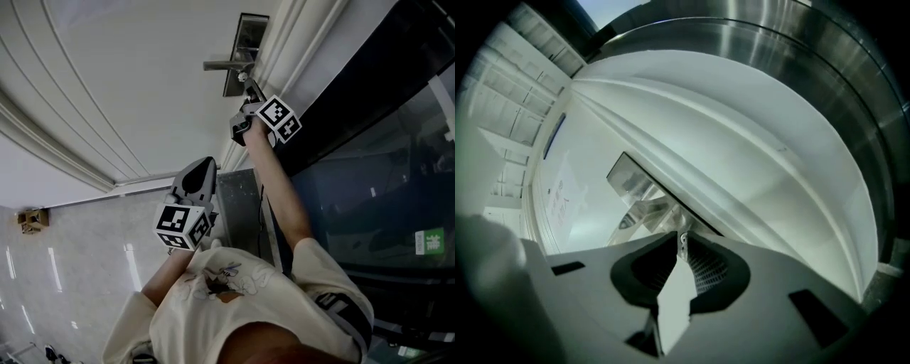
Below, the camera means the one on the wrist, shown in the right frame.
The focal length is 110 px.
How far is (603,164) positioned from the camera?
0.211 meters

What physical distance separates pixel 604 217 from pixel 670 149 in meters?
0.204

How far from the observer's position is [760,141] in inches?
4.27

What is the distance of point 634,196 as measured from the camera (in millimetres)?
182

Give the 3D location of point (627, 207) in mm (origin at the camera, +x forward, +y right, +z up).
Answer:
(185, -103, -49)

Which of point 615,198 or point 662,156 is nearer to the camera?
point 662,156

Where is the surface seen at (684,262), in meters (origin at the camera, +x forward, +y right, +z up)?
(0.155, 0.002, -0.137)

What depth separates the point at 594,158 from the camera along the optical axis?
0.723 feet

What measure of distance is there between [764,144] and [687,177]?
0.345 ft

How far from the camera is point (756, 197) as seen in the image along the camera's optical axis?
0.114 meters

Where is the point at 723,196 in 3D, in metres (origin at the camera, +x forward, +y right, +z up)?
(0.129, 0.050, -0.018)

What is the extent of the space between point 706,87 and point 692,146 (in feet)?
0.428

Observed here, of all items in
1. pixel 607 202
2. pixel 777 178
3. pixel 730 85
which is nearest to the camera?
pixel 777 178

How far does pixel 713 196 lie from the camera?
5.21 inches

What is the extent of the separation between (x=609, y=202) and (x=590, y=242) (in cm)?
13.7

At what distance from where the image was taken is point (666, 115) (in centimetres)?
14.4

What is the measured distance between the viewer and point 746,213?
12.0cm

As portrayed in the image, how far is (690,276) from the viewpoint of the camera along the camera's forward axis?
15.0 centimetres

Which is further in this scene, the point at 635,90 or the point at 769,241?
the point at 635,90

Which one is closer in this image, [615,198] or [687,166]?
[687,166]

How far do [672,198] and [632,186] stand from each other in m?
0.080

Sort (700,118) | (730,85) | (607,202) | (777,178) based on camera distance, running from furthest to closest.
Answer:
(607,202) → (730,85) → (700,118) → (777,178)

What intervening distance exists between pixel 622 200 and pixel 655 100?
187 millimetres
